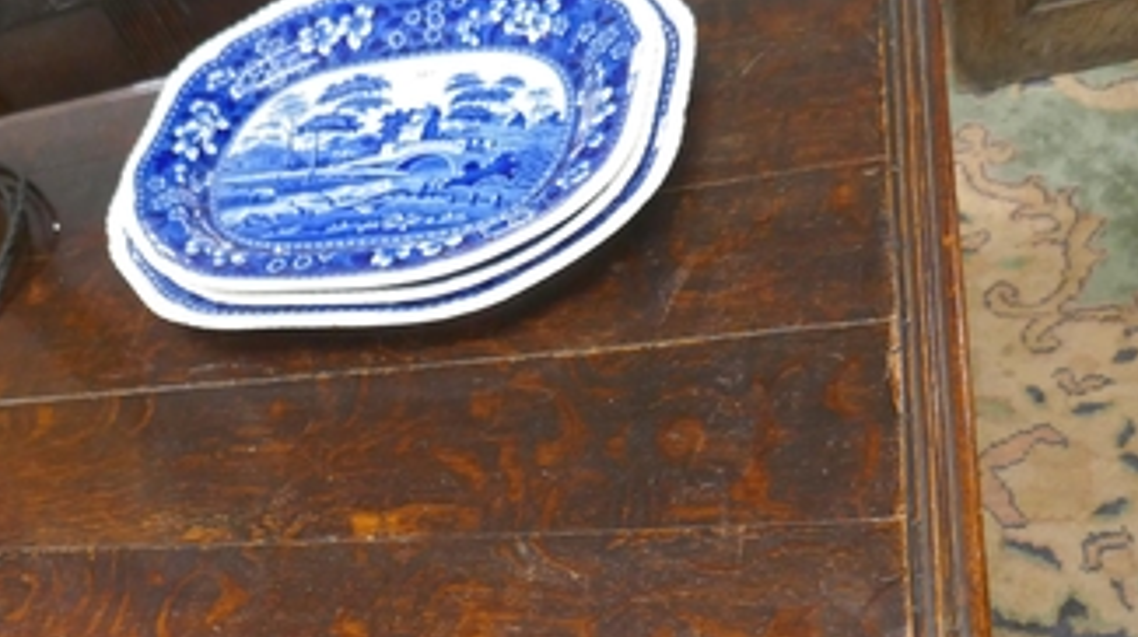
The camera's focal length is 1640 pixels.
[request] If I'm looking through this camera, how far away is the wooden table at 407,516?
[reply] 106.2 cm
[request] Please tell me the depth of the stacked platter at 404,141 as seen from the camera.
[reply] 122.2 cm
